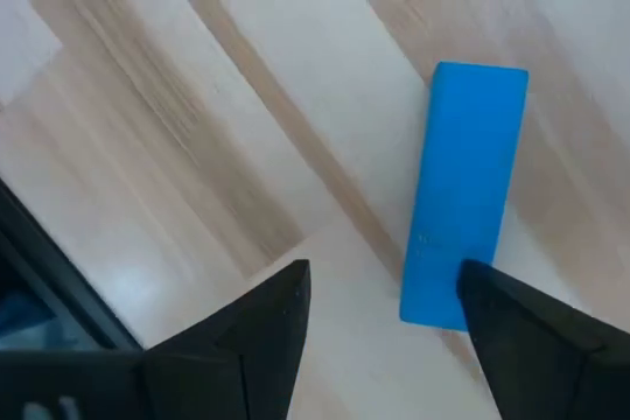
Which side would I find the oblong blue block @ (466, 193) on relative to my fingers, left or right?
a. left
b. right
b. right
